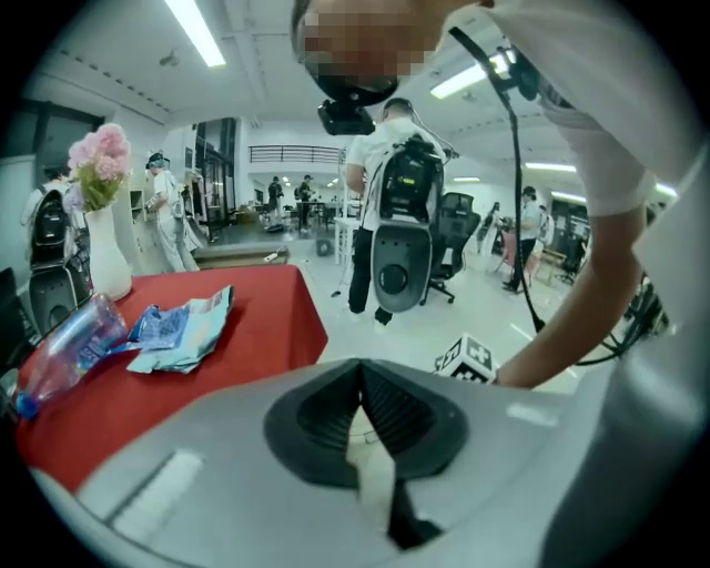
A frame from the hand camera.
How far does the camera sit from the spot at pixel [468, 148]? 3.14 meters
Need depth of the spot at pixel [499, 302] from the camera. 1.84 meters
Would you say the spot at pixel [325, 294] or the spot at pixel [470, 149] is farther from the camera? The spot at pixel [470, 149]
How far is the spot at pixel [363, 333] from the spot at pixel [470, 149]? 5.11 meters
